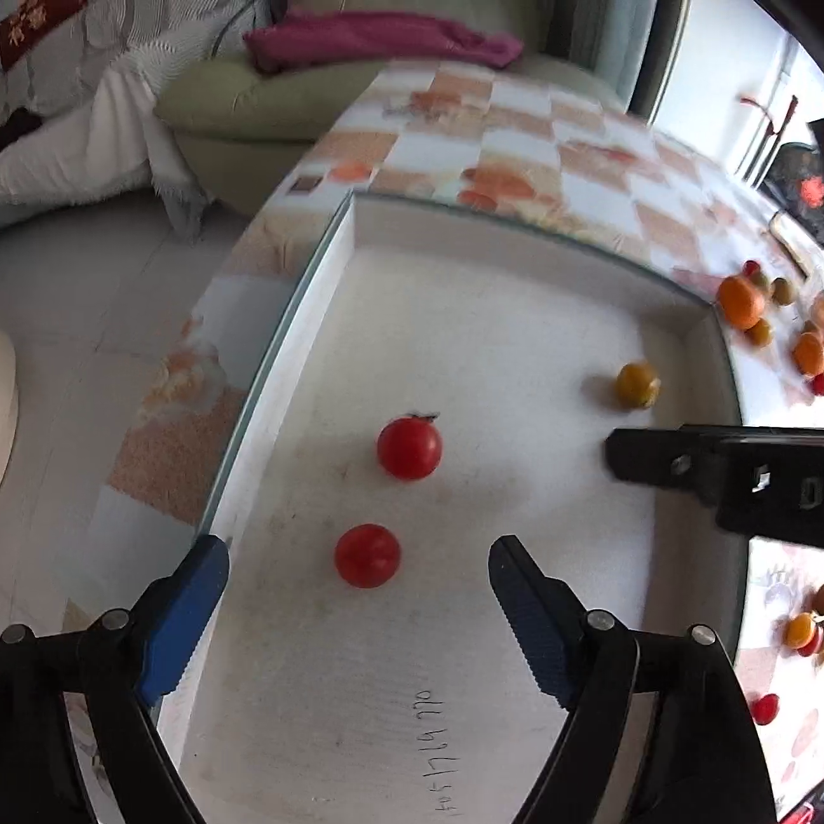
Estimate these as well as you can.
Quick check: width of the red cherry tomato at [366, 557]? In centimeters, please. Something like 2.1 cm.
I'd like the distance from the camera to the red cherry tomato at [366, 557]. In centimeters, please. Close to 11.9 cm.
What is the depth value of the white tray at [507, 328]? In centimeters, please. 17.0 cm or so.
